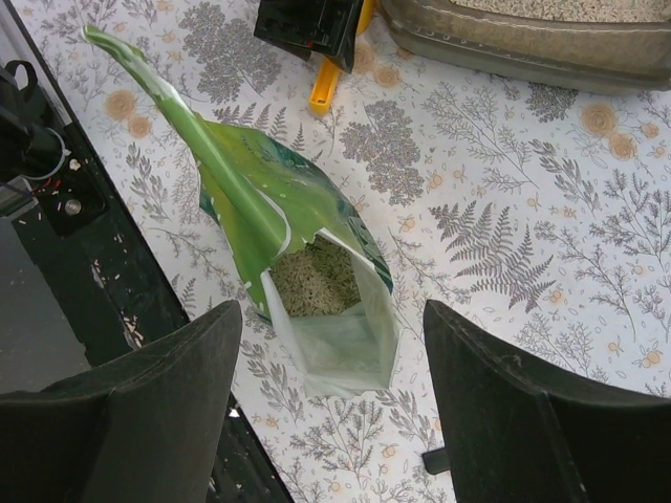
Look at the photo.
On which side of the gripper's jaws does the green bag at pixel (x=297, y=198) appear in the photo, left or right? left
Tell me whether the green bag at pixel (x=297, y=198) has to head closer to the camera or farther from the camera to reach the small yellow plastic scoop at pixel (x=329, y=72). farther
From the small yellow plastic scoop at pixel (x=329, y=72), is the green bag at pixel (x=297, y=198) down or up in the frame? down
